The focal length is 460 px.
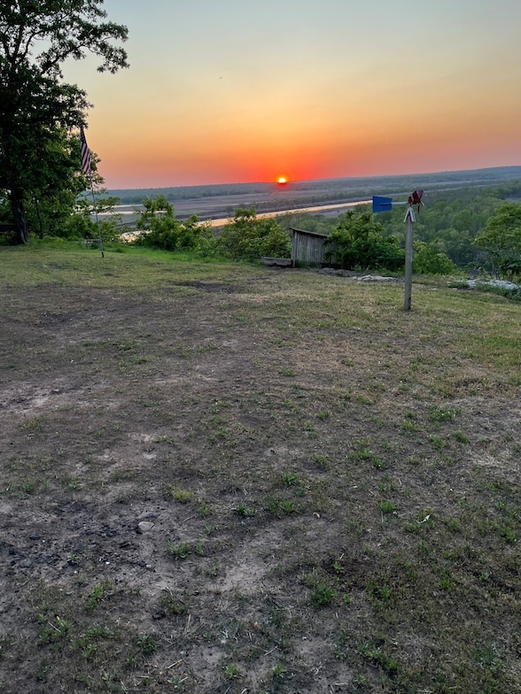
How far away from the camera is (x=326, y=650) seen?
5.55 ft

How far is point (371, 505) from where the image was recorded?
2509mm

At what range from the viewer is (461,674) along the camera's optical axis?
1.61 m

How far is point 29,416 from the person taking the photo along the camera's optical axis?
138 inches

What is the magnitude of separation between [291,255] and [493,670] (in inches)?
412

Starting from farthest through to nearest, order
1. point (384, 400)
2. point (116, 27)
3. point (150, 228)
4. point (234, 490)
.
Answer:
1. point (150, 228)
2. point (116, 27)
3. point (384, 400)
4. point (234, 490)

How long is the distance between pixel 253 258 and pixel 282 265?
1337 millimetres

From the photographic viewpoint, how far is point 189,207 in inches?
1802

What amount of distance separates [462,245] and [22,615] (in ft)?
143

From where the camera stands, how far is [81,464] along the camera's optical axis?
2.87m

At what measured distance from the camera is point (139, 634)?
174 centimetres

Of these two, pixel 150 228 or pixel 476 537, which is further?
pixel 150 228

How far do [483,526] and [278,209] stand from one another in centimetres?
4755

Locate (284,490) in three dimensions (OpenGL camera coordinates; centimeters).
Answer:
(14, -83, -262)

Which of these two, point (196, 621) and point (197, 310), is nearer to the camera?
point (196, 621)

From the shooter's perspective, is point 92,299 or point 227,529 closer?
point 227,529

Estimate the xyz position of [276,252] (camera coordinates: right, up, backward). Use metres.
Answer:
(0.44, 2.55, -12.46)

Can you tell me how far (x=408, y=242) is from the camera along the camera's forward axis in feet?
21.0

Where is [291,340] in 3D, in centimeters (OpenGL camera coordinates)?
(36, 8, -536)

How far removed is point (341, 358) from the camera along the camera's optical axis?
189 inches

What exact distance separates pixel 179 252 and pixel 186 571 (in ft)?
43.6

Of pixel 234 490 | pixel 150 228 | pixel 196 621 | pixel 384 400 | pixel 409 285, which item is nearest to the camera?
pixel 196 621

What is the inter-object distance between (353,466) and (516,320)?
15.2 feet
